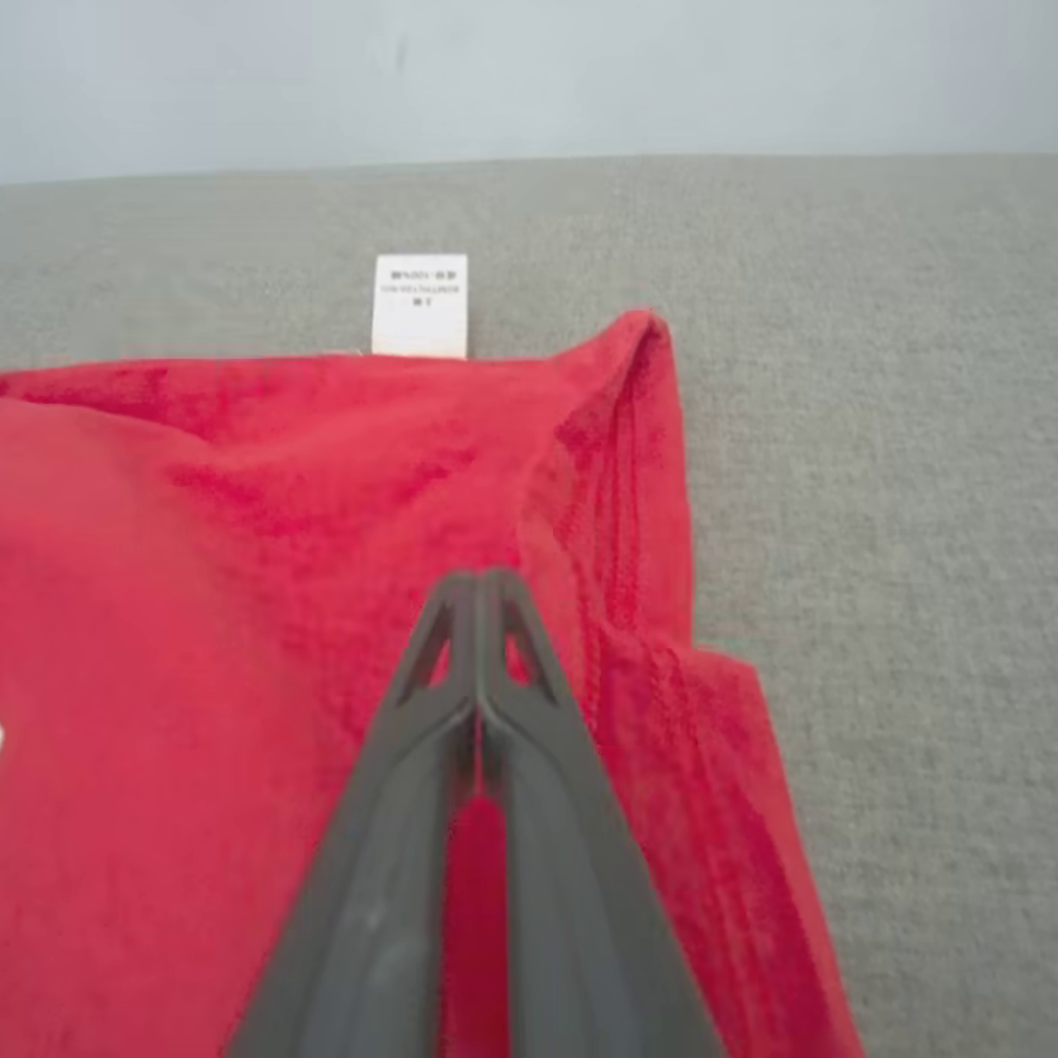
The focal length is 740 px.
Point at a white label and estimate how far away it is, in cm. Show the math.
Pixel: (421, 294)
Edges: (374, 304), (466, 306)
Apparent size = sqrt((466 - 374)**2 + (306 - 304)**2) = 92 px
Real size ~ 2.6 cm
Distance from the camera = focal length * real size / apparent size = 740 * 2.6 / 92 = 20.9 cm
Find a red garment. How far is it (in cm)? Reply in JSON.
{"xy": [100, 555], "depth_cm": 14.8}
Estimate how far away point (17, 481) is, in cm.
15.7
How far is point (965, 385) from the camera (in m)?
0.195
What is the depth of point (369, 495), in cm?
17.3
